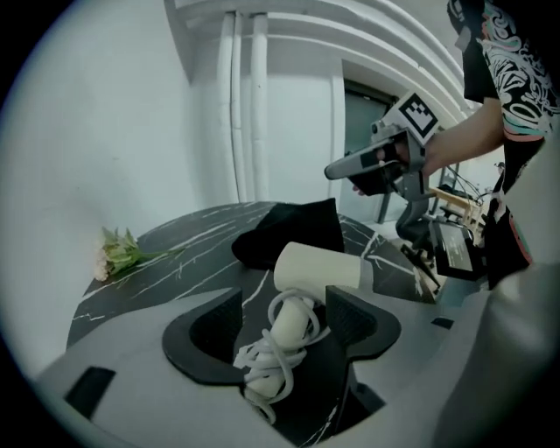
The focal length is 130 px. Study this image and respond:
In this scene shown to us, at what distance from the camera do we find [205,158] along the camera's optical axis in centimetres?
74.2

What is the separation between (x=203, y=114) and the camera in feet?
2.051

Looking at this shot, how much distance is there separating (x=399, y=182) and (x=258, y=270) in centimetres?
27.2

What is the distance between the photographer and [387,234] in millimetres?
1471

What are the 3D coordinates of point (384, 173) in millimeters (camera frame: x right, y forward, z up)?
(162, 174, 80)

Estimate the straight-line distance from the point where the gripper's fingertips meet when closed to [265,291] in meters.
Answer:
0.099

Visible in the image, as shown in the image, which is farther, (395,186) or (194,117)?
(194,117)

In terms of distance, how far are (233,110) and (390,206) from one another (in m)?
2.126

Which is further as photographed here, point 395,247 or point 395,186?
point 395,247

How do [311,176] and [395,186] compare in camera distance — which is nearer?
[395,186]

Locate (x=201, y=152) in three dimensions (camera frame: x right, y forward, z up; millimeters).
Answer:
(-528, 724, 463)

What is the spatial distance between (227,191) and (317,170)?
670 mm

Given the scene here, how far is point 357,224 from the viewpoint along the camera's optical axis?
1.214 feet

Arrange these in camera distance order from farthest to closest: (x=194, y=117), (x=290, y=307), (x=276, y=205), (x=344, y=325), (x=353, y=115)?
(x=353, y=115)
(x=194, y=117)
(x=276, y=205)
(x=290, y=307)
(x=344, y=325)

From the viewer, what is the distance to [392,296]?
15.6 centimetres

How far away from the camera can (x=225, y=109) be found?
53.1 cm

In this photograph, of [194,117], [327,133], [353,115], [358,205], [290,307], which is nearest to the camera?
[290,307]

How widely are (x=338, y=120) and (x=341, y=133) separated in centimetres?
10.3

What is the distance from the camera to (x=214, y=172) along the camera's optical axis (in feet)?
2.418

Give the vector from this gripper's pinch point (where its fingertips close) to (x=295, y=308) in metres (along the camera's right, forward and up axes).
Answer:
(0.005, 0.014, -0.035)

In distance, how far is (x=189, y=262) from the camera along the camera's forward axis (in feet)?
0.796

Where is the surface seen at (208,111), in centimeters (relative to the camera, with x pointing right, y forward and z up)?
(-44.3, 59.0, 67.3)

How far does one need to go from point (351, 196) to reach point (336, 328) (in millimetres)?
1652

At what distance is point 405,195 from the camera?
15.6 centimetres

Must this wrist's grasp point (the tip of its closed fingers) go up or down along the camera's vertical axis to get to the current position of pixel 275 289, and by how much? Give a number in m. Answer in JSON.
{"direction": "down", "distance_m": 0.048}

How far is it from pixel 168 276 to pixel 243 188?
0.633 metres

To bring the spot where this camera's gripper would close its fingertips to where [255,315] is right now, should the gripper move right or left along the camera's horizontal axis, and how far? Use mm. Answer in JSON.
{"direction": "left", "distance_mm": 45}
